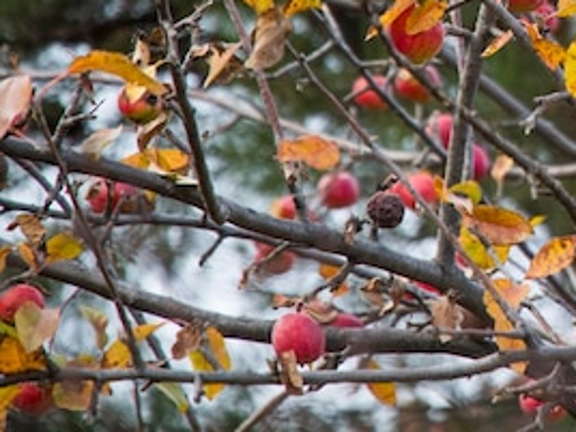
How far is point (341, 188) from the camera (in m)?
6.78
